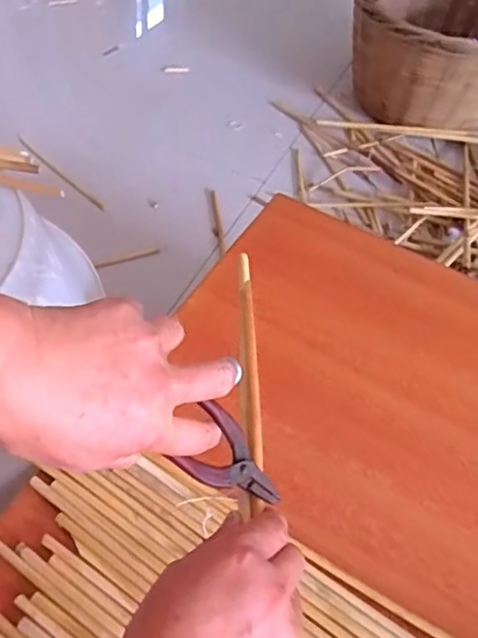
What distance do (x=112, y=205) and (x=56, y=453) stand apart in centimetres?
87.9

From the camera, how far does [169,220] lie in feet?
3.552

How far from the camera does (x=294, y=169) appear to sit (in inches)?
48.46

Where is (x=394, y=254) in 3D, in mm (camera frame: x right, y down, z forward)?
(184, -76, 729)

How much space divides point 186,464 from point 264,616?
8.8 centimetres

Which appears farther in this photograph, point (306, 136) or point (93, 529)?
point (306, 136)

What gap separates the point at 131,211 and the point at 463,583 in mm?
815

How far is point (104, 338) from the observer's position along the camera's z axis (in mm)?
286

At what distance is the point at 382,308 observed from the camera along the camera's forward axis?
67.2 cm

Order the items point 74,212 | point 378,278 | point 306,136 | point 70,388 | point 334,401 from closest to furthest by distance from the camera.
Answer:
point 70,388 → point 334,401 → point 378,278 → point 74,212 → point 306,136

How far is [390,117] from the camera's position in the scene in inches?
51.91

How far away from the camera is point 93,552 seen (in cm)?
47.3

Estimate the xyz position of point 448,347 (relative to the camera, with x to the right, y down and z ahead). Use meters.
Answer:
(0.223, 0.031, 0.653)

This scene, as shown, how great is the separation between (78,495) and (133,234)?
0.634m

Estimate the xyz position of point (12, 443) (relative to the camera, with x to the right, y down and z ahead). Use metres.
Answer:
(-0.104, 0.057, 0.268)

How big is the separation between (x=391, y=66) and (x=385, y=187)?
0.785 ft

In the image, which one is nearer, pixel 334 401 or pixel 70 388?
pixel 70 388

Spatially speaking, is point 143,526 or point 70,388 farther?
point 143,526

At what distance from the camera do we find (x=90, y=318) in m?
0.289

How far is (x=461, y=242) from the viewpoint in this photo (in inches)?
41.75

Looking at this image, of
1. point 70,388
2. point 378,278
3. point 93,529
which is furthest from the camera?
point 378,278

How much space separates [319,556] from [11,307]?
351mm

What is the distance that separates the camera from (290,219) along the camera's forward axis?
2.470 ft
